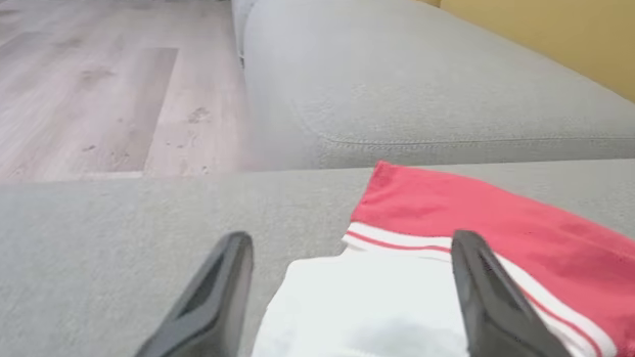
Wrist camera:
Of the spot at (384,201) and the sleeve at (371,332), which has the smaller depth?
A) the sleeve at (371,332) B) the spot at (384,201)
Answer: A
Of the spot at (590,356) and the spot at (51,133), which has the smaller depth?
A) the spot at (51,133) B) the spot at (590,356)
Answer: B
Of the spot at (456,110) and the spot at (270,251), which has the smaller depth?
A) the spot at (270,251) B) the spot at (456,110)
Answer: A
